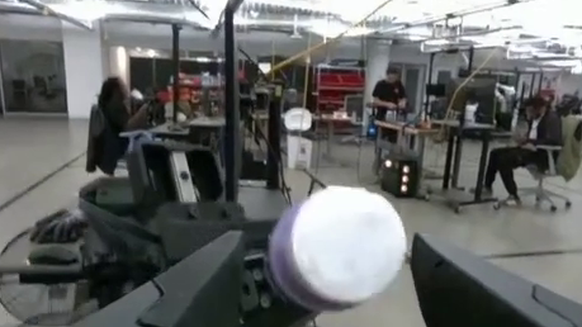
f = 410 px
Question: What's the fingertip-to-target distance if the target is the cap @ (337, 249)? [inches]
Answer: 0.5 inches.

